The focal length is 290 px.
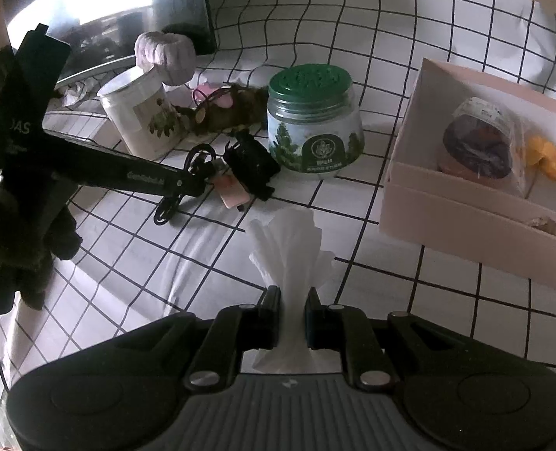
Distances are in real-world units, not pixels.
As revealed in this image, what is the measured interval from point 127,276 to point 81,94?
1.703 feet

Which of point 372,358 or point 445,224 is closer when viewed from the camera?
point 372,358

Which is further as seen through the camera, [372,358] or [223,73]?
[223,73]

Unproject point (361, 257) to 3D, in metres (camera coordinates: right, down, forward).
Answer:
(0.059, 0.022, 0.197)

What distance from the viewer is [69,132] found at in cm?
35.6

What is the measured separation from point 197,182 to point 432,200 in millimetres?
176

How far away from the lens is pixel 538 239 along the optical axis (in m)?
0.13

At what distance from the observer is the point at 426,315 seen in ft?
0.53

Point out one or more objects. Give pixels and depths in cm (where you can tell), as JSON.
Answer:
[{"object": "white tissue", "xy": [286, 243], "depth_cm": 13.9}, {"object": "cable", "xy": [169, 207]}, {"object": "open pink box", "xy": [480, 219], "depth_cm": 14.5}]

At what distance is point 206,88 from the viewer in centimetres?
34.7

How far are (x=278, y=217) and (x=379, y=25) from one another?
29.4 centimetres

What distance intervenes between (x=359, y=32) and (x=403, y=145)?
213mm

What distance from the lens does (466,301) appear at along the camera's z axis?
160 mm

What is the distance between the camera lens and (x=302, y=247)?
136 millimetres

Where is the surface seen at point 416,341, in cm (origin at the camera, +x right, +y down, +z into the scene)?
(3.6, 3.1, 6.6)

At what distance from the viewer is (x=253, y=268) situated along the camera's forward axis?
20.8cm

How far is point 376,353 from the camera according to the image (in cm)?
6.3

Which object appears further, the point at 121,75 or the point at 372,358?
the point at 121,75
